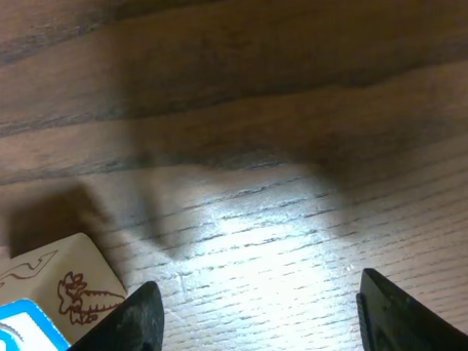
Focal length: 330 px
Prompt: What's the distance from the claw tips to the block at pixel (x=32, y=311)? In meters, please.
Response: around 0.055 m

